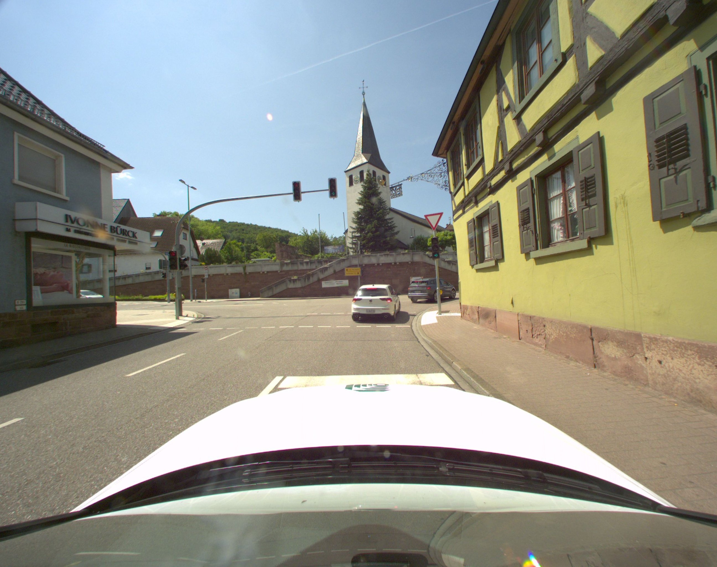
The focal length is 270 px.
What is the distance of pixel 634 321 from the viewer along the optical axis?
332 centimetres

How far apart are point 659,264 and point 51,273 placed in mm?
14551

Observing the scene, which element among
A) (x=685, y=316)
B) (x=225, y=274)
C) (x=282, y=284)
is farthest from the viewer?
(x=225, y=274)

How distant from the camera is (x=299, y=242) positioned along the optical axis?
184 ft

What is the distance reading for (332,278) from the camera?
35.3m

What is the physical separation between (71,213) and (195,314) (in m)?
7.83

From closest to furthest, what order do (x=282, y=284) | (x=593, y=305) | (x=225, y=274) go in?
1. (x=593, y=305)
2. (x=282, y=284)
3. (x=225, y=274)

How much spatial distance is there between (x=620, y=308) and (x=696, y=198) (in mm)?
1467

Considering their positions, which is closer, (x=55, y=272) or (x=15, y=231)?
(x=15, y=231)

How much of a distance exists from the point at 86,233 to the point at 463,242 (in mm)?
12423

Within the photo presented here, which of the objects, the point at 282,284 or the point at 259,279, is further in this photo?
the point at 259,279

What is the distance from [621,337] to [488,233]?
14.5 feet

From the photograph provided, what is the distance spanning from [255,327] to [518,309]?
8.42m

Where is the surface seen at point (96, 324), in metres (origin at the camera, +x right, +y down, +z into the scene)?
(-9.51, 1.50, 9.54)

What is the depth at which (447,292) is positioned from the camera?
19.0m

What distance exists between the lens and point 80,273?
9771 mm

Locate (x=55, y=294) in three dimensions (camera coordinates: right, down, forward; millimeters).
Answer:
(-10112, 415, 8801)

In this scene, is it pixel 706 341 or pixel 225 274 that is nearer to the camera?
pixel 706 341

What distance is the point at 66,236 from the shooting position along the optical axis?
8.19 metres

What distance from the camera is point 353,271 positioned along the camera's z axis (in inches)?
1361

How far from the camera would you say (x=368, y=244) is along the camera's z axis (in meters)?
40.0

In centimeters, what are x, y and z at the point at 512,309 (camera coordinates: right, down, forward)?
(343, 63, 619)

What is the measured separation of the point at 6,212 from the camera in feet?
23.7
